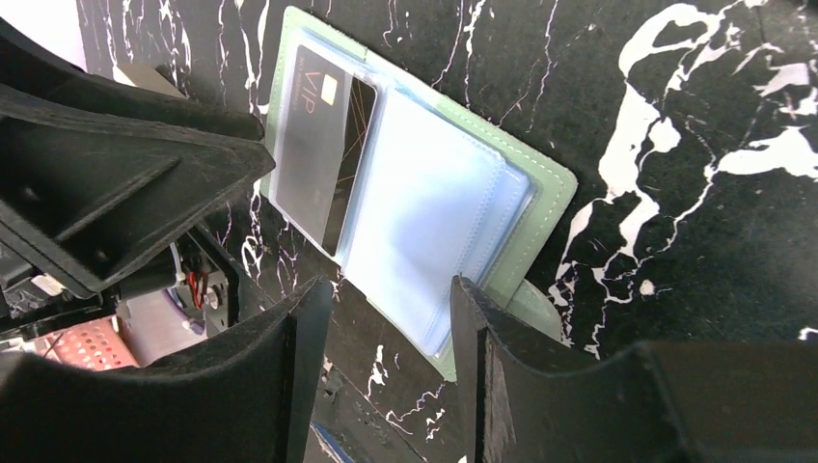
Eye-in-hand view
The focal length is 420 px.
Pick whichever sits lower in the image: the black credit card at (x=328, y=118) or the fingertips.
the fingertips
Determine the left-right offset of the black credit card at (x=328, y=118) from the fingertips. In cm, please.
left: 2.7 cm
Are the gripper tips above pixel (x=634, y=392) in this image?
yes
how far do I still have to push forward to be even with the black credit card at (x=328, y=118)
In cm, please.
7.7 cm
